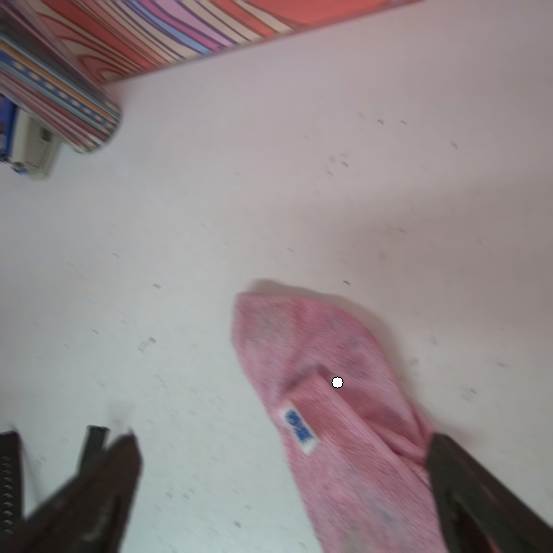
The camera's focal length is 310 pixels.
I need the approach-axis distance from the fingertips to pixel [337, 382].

12.2 cm

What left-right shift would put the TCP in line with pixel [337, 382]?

right: 3.9 cm

